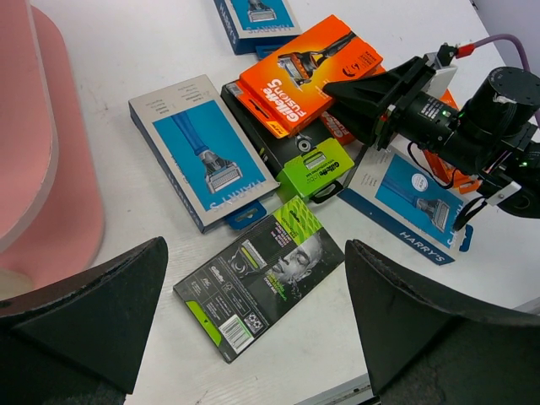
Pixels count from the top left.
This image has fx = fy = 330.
1. How long is the black-lime pack at <254, 282> physically, in centimeters?
17.7 centimetres
2. How far is the black-lime pack at <254, 282> from me, looking through this camera, in centimeters?
35.8 centimetres
3. For a two-finger grasp, how wide is the black-lime pack at <254, 282>, in centimeters?
9.5 centimetres
4. Estimate the true distance between the black-lime pack at <254, 282> and the orange cardboard razor box at <280, 90>. I need it in centimeters.
23.6 centimetres
